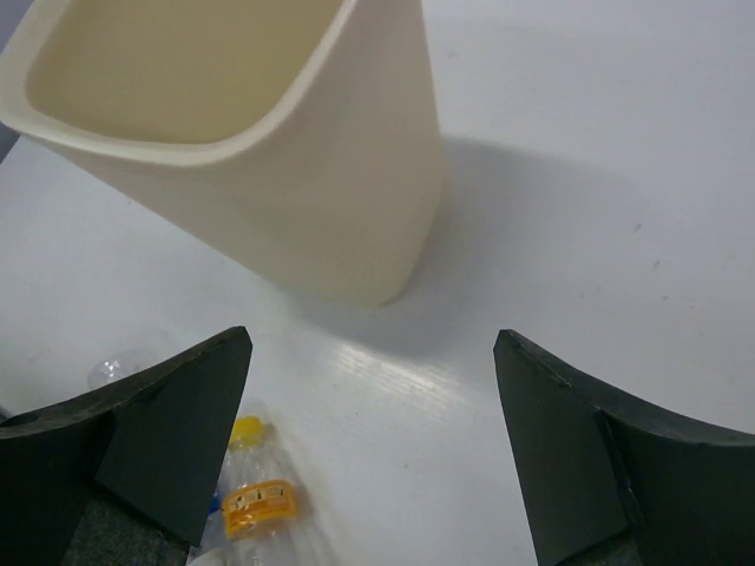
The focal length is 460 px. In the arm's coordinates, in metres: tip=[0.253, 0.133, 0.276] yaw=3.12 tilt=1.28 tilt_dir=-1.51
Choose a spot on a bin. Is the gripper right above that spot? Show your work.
Bin: pixel (295, 177)
Where the gripper would land: (464, 421)
Offset right in the image: about -0.051 m
Offset up in the image: about 0.094 m
Image right, in the arm's axes = (cos(yaw), sin(yaw)) = (cos(3.12), sin(3.12)) = (-1.000, 0.022)
Image up, in the arm's axes = (-sin(yaw), cos(yaw)) = (-0.022, -1.000)
Move = offset right * image right + offset up * image up = -0.051 * (-1.000, 0.022) + 0.094 * (-0.022, -1.000) = (0.049, -0.095) m
Goal = tip + move = (0.253, 0.133) + (0.049, -0.095) = (0.302, 0.038) m
Distance to move = sqrt(0.049^2 + (-0.095)^2) = 0.107 m
Lined up (within 0.02 m)? 0.107 >= 0.02, so no
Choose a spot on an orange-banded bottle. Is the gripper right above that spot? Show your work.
Orange-banded bottle: pixel (257, 507)
Where the gripper would land: (464, 421)
Offset right in the image: about -0.153 m
Offset up in the image: about -0.065 m
Image right, in the arm's axes = (cos(yaw), sin(yaw)) = (cos(3.12), sin(3.12)) = (-1.000, 0.022)
Image up, in the arm's axes = (-sin(yaw), cos(yaw)) = (-0.022, -1.000)
Move = offset right * image right + offset up * image up = -0.153 * (-1.000, 0.022) + (-0.065) * (-0.022, -1.000) = (0.154, 0.062) m
Goal = tip + move = (0.253, 0.133) + (0.154, 0.062) = (0.407, 0.195) m
Distance to move = sqrt(0.154^2 + 0.062^2) = 0.166 m
Lined up (within 0.02 m)? 0.166 >= 0.02, so no
